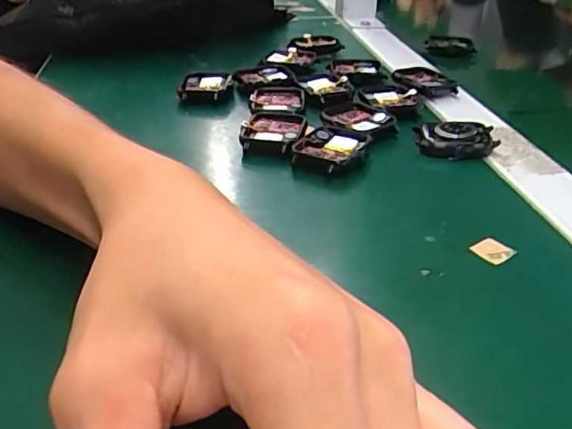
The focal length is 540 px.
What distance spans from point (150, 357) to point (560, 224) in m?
0.218

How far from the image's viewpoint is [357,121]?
0.351 meters

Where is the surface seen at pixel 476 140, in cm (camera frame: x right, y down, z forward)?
(11.5, -4.5, 32.4)

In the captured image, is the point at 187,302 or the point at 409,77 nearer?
the point at 187,302

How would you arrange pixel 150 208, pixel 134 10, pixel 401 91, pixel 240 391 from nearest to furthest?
pixel 240 391, pixel 150 208, pixel 401 91, pixel 134 10

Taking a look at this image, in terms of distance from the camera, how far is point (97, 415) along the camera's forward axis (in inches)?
4.44

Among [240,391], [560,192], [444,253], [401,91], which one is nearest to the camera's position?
[240,391]

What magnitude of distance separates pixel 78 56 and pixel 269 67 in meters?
0.163

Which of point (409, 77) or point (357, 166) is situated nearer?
point (357, 166)

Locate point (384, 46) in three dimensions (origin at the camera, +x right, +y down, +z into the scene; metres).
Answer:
(0.105, -0.179, 0.572)

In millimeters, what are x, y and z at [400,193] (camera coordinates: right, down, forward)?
(62, -11, 288)

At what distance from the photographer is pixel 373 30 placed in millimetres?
579

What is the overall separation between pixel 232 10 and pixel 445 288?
1.171ft

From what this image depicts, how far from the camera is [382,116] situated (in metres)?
0.347

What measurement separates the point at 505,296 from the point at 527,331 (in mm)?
17

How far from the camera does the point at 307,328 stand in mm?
104

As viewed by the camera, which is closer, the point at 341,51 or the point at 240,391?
the point at 240,391

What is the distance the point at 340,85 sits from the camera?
401 mm

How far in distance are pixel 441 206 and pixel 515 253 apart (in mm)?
48

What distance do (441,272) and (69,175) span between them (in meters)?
0.154

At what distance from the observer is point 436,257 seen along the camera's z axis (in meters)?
0.240

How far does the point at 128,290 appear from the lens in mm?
133

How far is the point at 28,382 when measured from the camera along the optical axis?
0.179 meters
